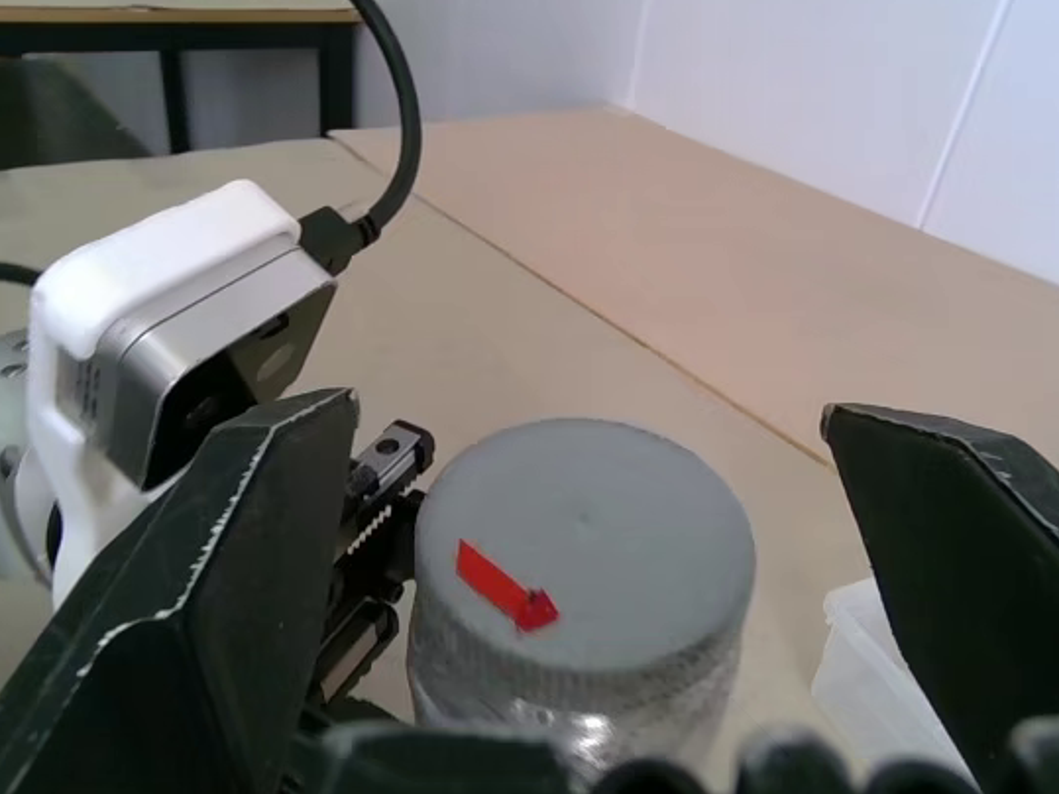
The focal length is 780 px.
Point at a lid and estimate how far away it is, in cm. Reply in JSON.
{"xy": [584, 559], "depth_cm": 9.4}
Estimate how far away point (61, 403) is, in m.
0.129
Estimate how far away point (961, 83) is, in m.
0.626
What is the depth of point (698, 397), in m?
0.417
